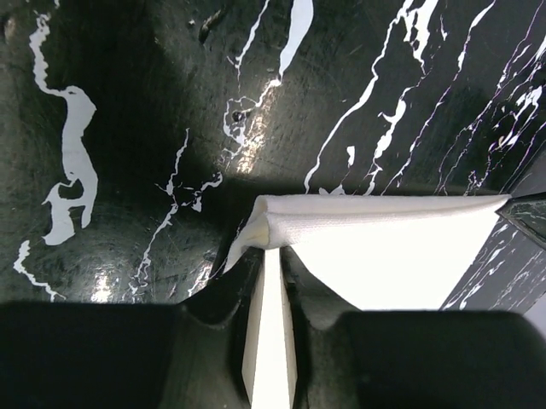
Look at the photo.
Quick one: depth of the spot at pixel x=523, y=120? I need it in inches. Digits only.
8.4
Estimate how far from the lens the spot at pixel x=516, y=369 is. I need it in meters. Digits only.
0.031
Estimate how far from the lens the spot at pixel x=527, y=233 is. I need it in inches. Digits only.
10.1
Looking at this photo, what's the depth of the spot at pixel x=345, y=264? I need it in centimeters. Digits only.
19.9
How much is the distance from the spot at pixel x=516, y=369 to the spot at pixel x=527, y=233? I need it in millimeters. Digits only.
286
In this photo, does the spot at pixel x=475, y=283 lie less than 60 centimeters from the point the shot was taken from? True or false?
True.
